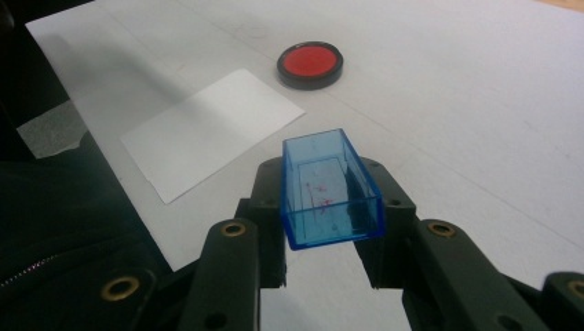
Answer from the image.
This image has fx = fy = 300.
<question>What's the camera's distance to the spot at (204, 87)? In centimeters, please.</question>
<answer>About 32.0 centimeters.</answer>
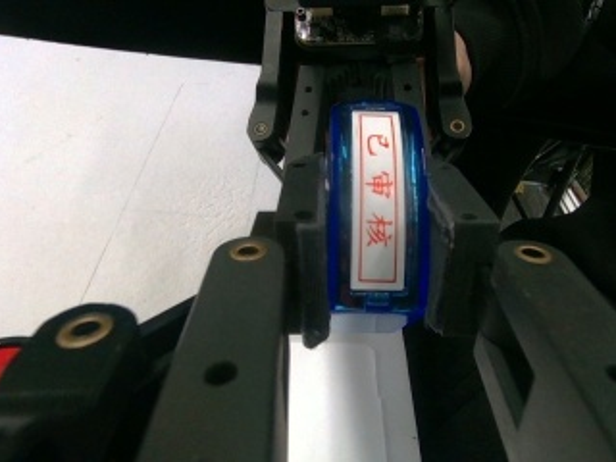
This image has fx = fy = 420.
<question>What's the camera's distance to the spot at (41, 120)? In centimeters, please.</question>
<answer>About 38.2 centimeters.</answer>
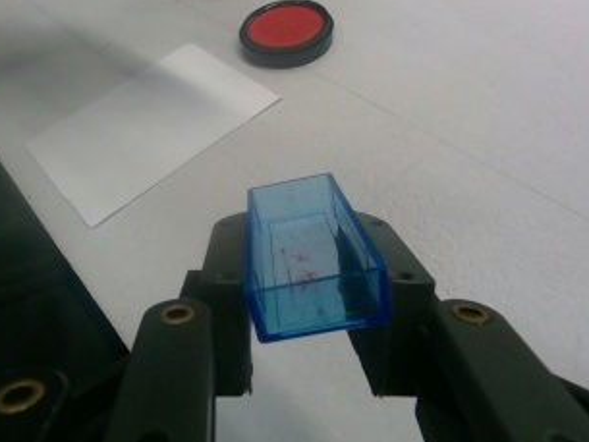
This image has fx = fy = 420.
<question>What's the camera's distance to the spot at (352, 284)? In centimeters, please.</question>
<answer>About 7.5 centimeters.</answer>
